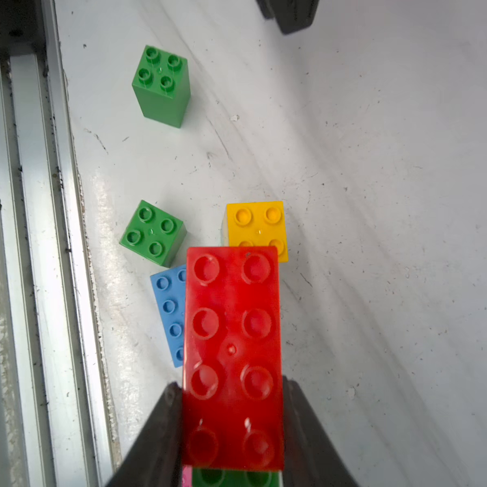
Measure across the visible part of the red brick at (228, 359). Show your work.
Real size ≈ 3.1 cm
Edge pixels: (183, 359), (281, 359)
Size in pixels = 281 - 183 = 98 px
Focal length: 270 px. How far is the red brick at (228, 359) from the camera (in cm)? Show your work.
Distance from the camera = focal length × real size / size in pixels = 270 × 3.1 / 98 = 8.5 cm
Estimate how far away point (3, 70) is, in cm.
23.2
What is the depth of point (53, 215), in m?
0.217
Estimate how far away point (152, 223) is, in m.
0.183
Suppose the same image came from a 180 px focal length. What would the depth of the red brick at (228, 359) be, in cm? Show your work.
Distance from the camera = focal length × real size / size in pixels = 180 × 3.1 / 98 = 5.7 cm
